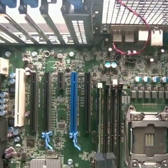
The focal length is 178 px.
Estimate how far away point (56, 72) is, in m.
0.276
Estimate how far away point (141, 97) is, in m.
0.269
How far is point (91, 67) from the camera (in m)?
0.276
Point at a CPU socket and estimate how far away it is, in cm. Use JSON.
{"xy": [149, 139], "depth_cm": 27.0}
